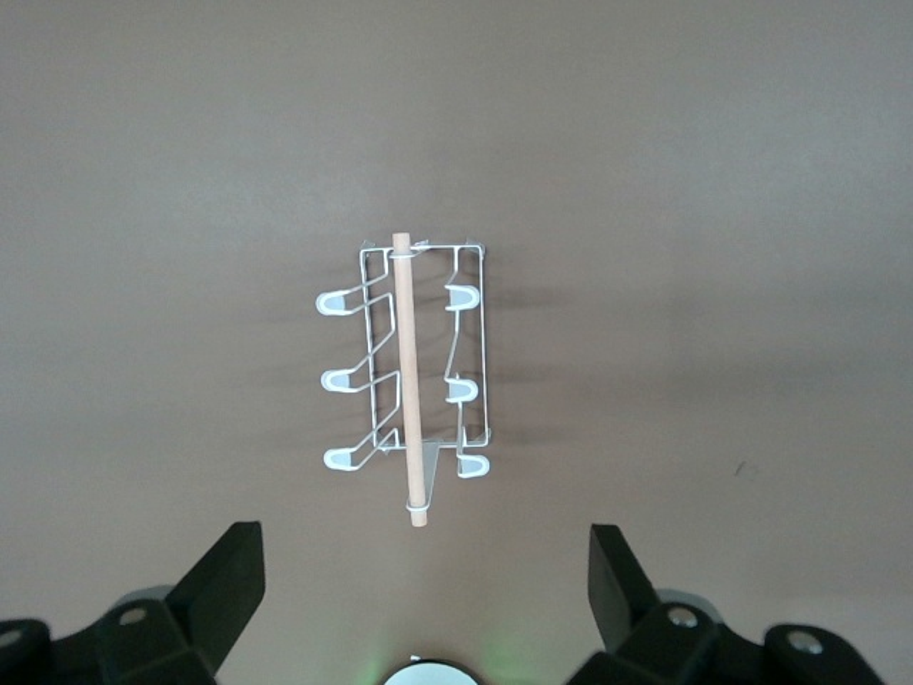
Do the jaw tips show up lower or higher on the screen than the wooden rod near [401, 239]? lower
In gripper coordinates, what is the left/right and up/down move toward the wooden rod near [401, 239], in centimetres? left by 3.6 cm / up by 12.3 cm
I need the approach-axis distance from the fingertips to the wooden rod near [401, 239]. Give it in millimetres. 276 mm
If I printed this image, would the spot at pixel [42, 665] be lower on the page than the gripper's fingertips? yes
